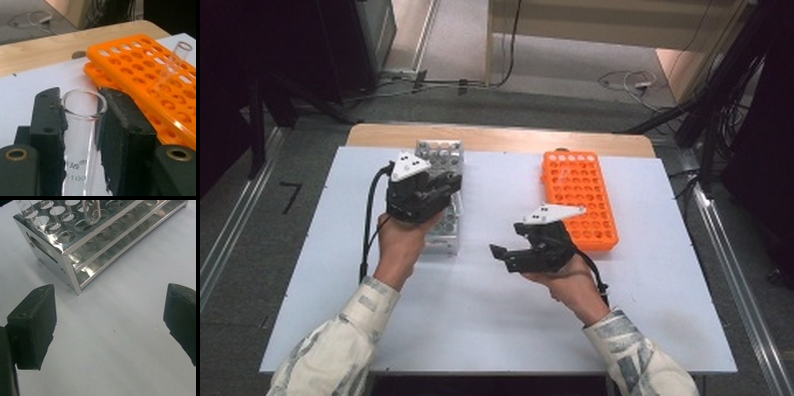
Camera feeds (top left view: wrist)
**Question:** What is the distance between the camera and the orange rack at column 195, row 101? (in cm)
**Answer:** approximately 35.3cm

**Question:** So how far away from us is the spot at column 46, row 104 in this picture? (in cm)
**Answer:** approximately 9.6cm

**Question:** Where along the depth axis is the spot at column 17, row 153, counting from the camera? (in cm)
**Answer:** approximately 7.2cm

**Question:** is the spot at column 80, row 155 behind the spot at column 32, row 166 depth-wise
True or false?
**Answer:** true

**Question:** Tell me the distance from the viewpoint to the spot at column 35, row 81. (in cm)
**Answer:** approximately 37.9cm

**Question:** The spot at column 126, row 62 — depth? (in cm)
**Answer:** approximately 38.2cm

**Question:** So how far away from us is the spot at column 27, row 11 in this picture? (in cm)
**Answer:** approximately 200.0cm

